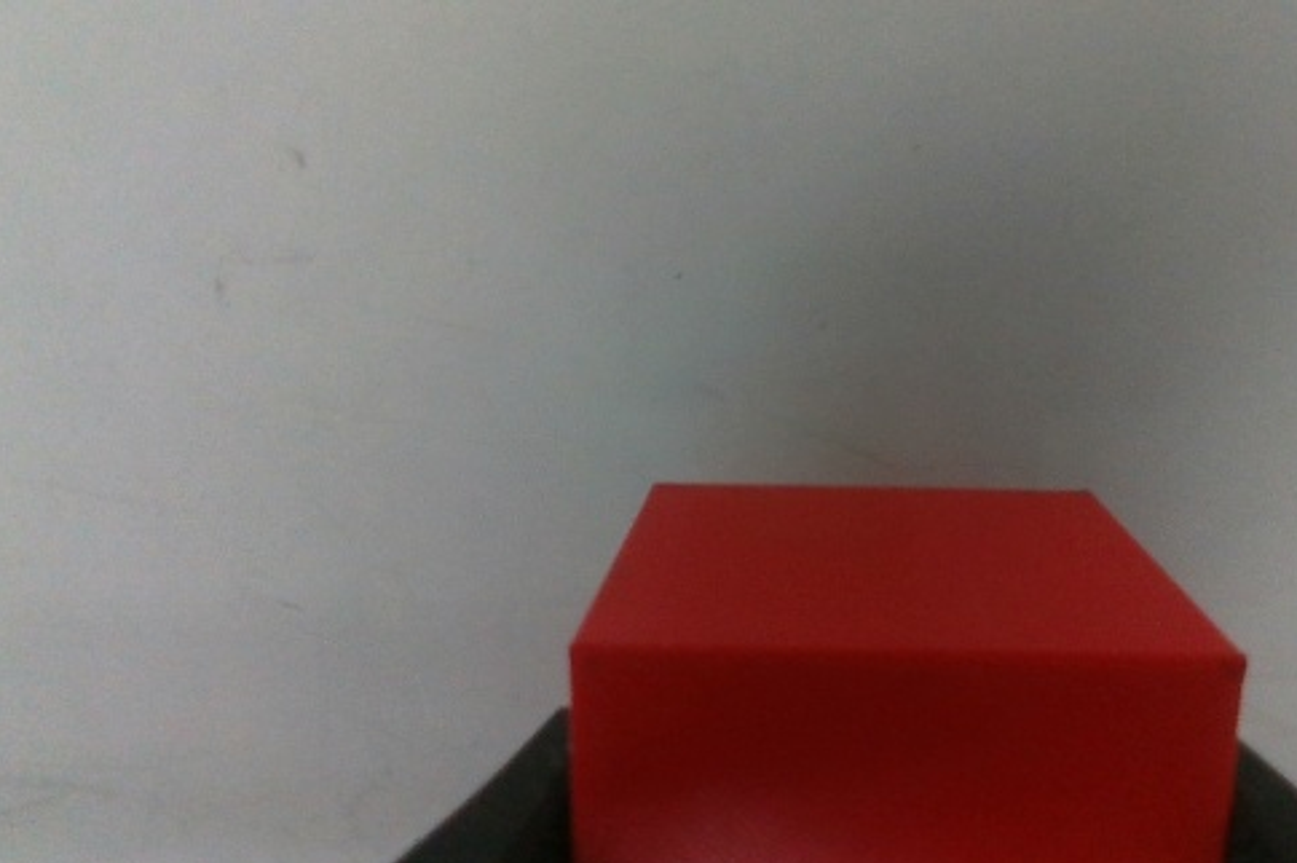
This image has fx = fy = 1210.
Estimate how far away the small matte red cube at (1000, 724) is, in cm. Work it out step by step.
Physical size ≈ 5.1 cm
Edges: (572, 724), (1236, 724)
Size in pixels = 1236 - 572 = 664 px
Distance from the camera = focal length · physical size / size in pixels = 1210 · 5.1 / 664 = 9.3 cm
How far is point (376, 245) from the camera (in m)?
0.157
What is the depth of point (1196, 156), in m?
0.156
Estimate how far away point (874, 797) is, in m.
0.092
